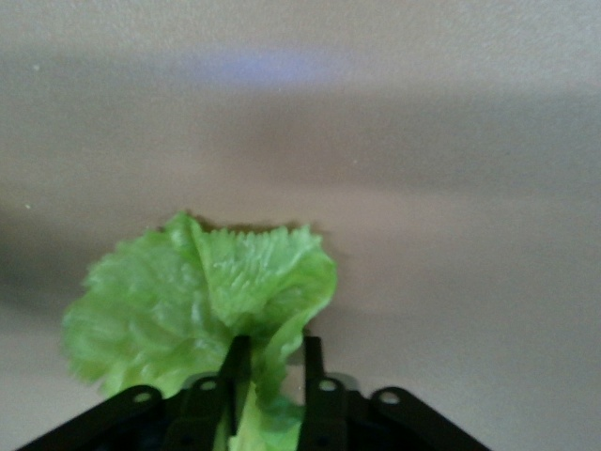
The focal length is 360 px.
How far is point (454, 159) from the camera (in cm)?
12.0
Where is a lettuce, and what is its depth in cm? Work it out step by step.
Pixel: (161, 310)
Opposite edges: (86, 292), (299, 345)
Size in the image = √((299 − 86)² + (345 − 292)²) = 219 px
True size ≈ 8.0 cm
Distance = focal length × true size ÷ size in the image = 360 × 8.0 ÷ 219 = 13.2 cm
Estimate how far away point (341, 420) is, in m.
0.095
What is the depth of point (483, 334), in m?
0.151
